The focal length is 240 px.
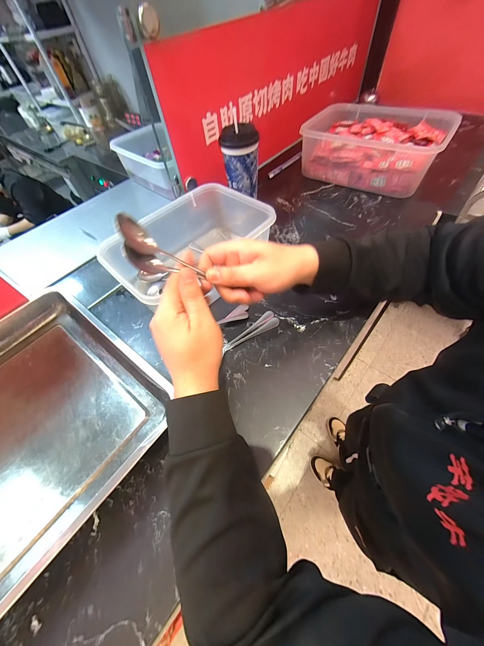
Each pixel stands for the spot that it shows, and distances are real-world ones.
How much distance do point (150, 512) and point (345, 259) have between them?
415 mm

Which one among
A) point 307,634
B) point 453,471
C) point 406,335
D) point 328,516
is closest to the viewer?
point 307,634

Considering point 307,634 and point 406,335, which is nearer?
point 307,634

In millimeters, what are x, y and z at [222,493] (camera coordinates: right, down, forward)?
(-19, 162, 225)

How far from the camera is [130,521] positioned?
0.284 m

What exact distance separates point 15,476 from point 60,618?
0.175m

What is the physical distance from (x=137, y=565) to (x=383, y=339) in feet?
5.651

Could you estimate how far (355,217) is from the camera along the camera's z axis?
1.929ft

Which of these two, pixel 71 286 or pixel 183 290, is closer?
pixel 183 290

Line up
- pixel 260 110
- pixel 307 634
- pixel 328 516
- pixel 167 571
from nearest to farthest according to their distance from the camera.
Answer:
pixel 307 634, pixel 167 571, pixel 260 110, pixel 328 516

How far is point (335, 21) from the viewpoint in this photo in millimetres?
712

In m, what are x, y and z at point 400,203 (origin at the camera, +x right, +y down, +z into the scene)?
(0.401, -0.303, 0.599)

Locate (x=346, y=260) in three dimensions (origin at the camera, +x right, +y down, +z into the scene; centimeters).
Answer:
(14.7, -8.8, 33.4)

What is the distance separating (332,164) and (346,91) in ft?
1.867

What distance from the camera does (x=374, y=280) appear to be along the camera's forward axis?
352mm

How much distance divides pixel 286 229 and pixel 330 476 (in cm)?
113.7

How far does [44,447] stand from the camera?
0.344 meters

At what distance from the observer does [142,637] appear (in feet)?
0.761

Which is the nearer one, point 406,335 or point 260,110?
point 260,110

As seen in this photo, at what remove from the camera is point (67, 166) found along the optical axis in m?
1.903

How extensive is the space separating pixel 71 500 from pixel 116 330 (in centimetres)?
26.6

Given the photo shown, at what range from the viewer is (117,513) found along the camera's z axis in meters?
0.291

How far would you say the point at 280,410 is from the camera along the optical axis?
345 millimetres
